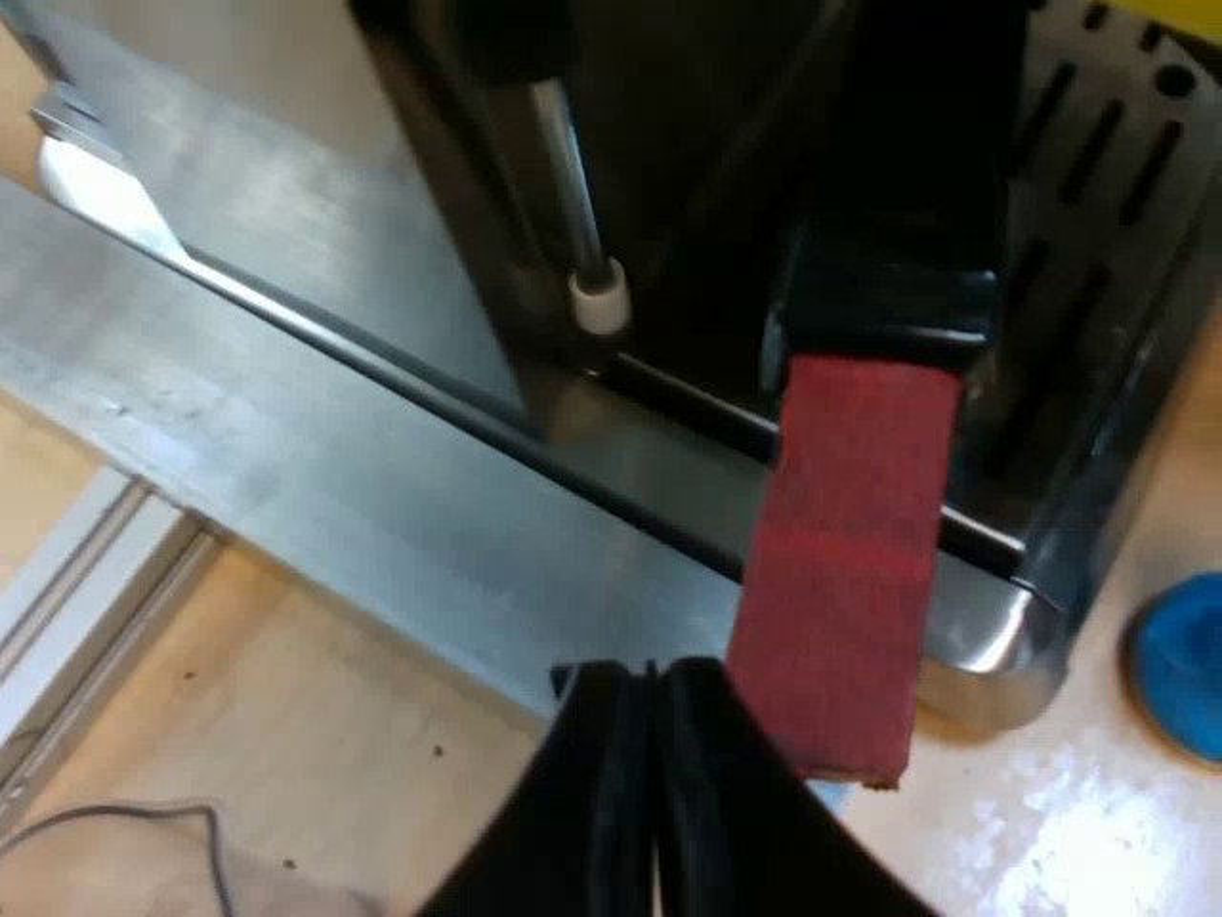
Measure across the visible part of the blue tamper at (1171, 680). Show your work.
Real span ≈ 3.9 cm
Endpoints: (1171, 587), (1171, 740)
Span in pixels = 740 − 587 = 153 px
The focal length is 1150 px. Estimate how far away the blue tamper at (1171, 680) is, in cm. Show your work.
Distance from the camera = focal length × real span ÷ span in pixels = 1150 × 3.9 ÷ 153 = 29.3 cm
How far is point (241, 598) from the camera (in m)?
0.331
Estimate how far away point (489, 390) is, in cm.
27.7
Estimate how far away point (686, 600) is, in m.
0.268
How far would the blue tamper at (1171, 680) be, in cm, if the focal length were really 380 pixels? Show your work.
Distance from the camera = focal length × real span ÷ span in pixels = 380 × 3.9 ÷ 153 = 9.7 cm
